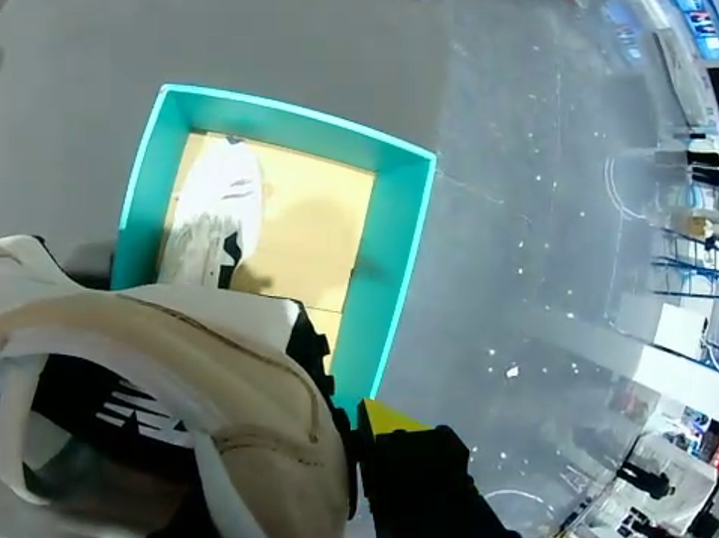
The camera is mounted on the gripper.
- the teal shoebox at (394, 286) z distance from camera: 355 mm.
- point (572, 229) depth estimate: 645 mm.
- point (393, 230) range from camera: 384 mm.
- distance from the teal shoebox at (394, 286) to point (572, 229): 571 mm.
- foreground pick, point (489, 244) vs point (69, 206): Point (69, 206).
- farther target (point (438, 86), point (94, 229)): Point (438, 86).
